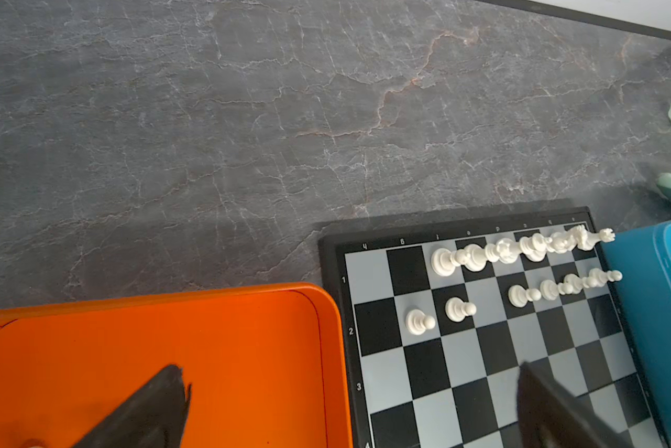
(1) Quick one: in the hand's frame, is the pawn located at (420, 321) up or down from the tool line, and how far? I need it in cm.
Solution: Down 10.4 cm
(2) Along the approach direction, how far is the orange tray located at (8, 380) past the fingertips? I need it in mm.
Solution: ~60 mm
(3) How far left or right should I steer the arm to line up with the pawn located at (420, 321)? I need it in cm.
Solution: Right 4.9 cm
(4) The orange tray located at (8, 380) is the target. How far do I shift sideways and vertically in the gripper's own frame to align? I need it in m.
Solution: Left 0.178 m, down 0.081 m
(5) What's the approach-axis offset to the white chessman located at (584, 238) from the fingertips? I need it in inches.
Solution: ~7.1 in
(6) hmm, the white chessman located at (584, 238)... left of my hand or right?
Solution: Right
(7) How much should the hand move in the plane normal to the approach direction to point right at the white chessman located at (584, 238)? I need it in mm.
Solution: Right 199 mm, down 87 mm
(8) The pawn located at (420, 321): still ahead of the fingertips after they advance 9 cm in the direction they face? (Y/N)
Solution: Y
